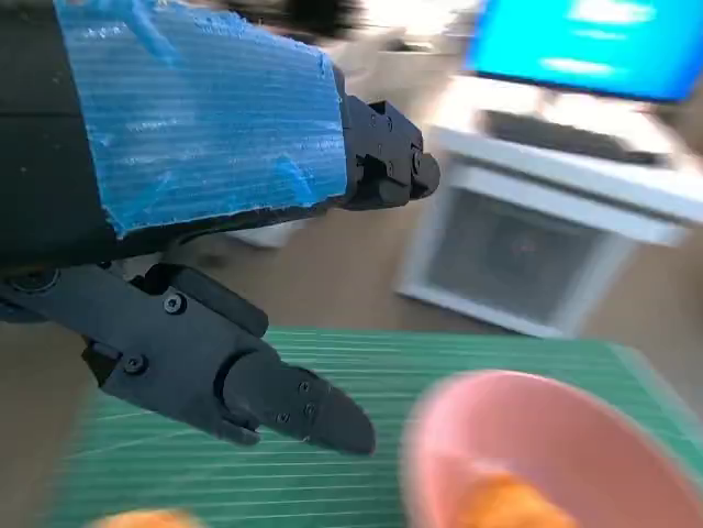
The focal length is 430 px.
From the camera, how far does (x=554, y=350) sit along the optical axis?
0.51 meters

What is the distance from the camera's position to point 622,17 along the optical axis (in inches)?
36.15

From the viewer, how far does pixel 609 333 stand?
1.70 meters

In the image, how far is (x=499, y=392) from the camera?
33.3cm

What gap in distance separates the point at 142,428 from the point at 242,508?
105 millimetres

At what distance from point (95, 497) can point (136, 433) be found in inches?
2.01

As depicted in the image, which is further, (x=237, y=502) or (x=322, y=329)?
(x=322, y=329)

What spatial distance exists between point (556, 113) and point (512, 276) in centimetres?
47.3

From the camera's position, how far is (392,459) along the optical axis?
0.36m

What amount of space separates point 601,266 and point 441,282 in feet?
1.51

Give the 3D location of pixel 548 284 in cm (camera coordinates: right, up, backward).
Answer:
(59.2, -5.2, -127.9)

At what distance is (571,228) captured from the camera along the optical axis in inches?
45.65

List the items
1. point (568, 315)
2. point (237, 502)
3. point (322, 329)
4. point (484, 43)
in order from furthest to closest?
point (568, 315) > point (484, 43) > point (322, 329) > point (237, 502)

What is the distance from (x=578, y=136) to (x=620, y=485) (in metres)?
0.92

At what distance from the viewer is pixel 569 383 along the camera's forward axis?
47.0 centimetres

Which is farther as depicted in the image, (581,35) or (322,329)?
(581,35)

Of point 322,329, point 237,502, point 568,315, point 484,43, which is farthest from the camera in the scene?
point 568,315

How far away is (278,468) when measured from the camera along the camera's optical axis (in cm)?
33.4

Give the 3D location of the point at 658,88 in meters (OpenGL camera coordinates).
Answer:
(0.726, 0.419, -1.004)

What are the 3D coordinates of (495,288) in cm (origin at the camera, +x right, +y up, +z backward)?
(45.7, -6.9, -134.9)

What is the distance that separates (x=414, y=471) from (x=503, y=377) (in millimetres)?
117

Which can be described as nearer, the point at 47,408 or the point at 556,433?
the point at 556,433

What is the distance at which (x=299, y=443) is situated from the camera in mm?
355
